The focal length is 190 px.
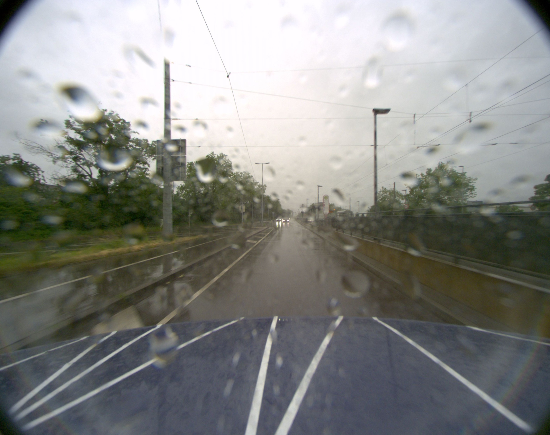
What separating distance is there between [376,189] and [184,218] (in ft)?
121

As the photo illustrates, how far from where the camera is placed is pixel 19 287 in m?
4.82

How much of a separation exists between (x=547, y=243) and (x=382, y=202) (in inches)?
2484

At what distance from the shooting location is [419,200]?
39.9 metres

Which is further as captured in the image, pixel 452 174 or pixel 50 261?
pixel 452 174

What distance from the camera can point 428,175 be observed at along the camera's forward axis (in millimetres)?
39157

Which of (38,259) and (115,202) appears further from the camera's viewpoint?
(115,202)

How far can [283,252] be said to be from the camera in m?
8.74

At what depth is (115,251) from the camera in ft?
29.1

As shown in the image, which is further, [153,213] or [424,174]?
[424,174]

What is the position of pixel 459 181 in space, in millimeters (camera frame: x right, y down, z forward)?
(31929, -6579, 33625)

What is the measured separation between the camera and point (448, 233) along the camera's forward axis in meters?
3.40

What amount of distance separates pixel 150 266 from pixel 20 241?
15.6 m

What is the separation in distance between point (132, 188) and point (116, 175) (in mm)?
2678

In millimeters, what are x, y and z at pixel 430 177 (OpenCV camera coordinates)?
(30576, -8409, 38266)

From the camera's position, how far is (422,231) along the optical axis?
402 cm

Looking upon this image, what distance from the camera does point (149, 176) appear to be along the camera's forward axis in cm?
2356

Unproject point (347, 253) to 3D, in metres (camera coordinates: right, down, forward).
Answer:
(2.81, 1.35, 7.60)

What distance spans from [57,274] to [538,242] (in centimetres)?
990

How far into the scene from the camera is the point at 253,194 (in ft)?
170

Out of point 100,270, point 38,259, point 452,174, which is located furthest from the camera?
point 452,174

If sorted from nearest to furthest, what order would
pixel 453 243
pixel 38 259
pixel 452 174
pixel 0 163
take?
pixel 453 243
pixel 38 259
pixel 0 163
pixel 452 174

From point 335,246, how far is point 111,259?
30.9 ft
